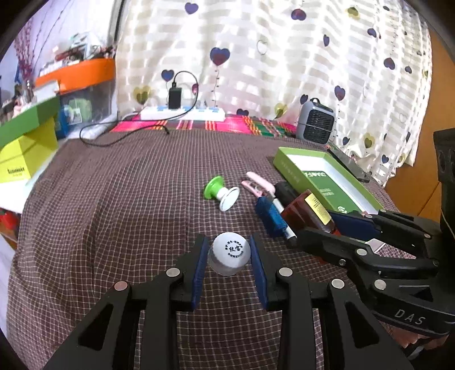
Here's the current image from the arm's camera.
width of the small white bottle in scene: 1.2 inches
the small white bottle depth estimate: 4.2 inches
